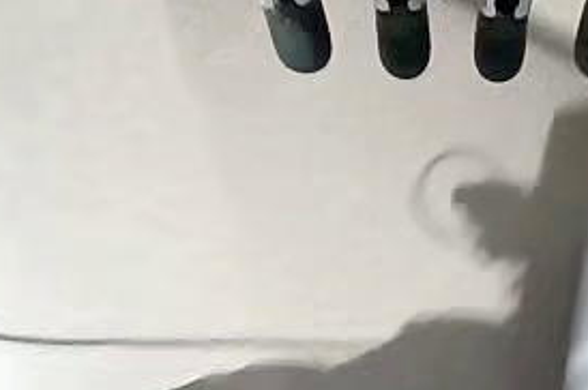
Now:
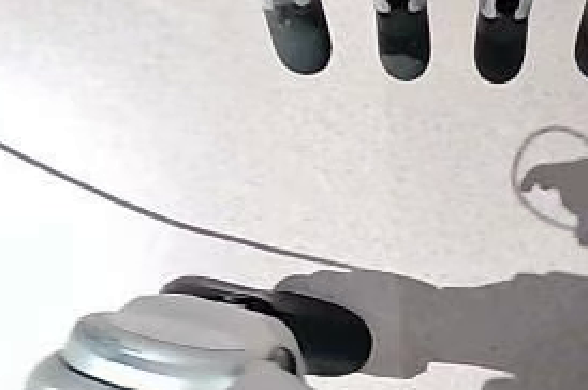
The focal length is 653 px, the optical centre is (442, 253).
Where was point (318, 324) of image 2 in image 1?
out of view
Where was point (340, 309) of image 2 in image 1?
out of view
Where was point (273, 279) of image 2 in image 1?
out of view
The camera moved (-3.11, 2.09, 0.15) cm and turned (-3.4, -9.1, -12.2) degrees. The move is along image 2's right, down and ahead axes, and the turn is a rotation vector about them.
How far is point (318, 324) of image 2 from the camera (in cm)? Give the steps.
Same point in image 1: out of view, so can't triangulate
Depth ≈ 64.5 cm
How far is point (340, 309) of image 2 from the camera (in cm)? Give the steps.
Same point in image 1: out of view, so can't triangulate
Depth ≈ 66.7 cm
